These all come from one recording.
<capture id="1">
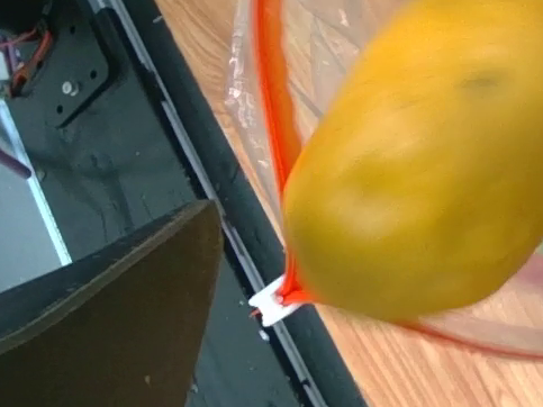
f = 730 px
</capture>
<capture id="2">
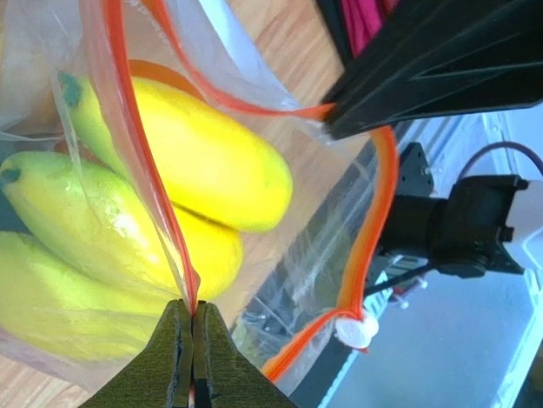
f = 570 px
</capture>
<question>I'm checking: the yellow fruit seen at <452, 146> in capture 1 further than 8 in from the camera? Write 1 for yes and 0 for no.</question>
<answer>0</answer>
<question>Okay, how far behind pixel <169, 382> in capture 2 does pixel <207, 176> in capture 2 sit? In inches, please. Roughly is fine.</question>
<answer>3</answer>
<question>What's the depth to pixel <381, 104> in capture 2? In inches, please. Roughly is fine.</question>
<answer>9</answer>
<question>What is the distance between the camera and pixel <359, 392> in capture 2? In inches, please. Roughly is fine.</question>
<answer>24</answer>
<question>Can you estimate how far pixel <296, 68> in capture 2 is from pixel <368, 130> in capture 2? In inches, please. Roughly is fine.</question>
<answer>12</answer>
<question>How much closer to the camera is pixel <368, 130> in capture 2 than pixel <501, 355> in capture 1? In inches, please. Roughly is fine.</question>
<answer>5</answer>
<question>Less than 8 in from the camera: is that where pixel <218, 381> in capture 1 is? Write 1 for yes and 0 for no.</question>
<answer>0</answer>
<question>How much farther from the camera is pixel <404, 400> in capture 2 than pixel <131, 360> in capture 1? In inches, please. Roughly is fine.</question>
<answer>23</answer>
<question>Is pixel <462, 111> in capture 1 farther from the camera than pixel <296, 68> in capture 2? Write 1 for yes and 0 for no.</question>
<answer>0</answer>
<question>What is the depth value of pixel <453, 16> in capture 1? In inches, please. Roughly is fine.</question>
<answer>5</answer>
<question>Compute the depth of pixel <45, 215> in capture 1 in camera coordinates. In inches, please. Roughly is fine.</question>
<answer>22</answer>
